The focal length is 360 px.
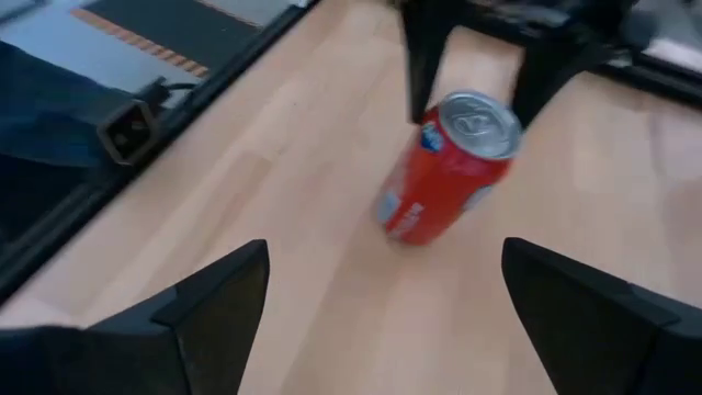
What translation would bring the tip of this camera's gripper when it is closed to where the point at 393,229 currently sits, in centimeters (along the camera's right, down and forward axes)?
(2.4, 0.7, 17.6)

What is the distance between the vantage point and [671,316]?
0.200 ft

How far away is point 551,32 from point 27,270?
38.6cm

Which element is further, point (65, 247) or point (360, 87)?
point (360, 87)

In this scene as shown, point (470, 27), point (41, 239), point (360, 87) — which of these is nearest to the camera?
point (41, 239)

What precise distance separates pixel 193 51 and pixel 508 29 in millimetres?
1485

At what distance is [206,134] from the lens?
0.339m

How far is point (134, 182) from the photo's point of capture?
297 mm

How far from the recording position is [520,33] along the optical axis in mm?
512

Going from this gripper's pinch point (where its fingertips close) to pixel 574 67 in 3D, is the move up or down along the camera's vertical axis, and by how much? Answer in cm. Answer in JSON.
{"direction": "up", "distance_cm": 10.1}

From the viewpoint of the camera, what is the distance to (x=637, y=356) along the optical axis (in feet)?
0.204

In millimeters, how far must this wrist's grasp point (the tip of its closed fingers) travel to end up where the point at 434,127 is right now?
129

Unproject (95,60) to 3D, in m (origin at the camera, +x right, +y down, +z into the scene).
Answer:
(-1.063, -0.574, 1.482)

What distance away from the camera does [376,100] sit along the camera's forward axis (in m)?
0.402

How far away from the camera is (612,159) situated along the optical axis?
404mm

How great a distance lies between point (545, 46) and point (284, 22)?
333mm

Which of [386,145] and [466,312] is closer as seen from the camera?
[466,312]

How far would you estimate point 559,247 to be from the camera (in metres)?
0.322

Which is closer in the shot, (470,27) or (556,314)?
(556,314)

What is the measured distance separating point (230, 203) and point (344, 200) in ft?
0.319

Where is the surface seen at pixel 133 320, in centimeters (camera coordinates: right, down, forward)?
(-3.7, 2.1, 6.1)

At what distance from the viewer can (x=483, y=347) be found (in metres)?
0.260

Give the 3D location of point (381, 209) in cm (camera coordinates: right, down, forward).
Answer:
(2.6, 0.9, 29.8)

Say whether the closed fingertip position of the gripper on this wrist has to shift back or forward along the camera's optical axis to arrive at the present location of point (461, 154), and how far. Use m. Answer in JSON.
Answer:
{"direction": "forward", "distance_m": 0.098}

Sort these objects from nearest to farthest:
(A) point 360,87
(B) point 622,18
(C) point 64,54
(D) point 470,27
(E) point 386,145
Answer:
1. (B) point 622,18
2. (E) point 386,145
3. (A) point 360,87
4. (D) point 470,27
5. (C) point 64,54

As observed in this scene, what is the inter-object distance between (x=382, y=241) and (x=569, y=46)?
189 millimetres

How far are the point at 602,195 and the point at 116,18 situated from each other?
2.035 meters
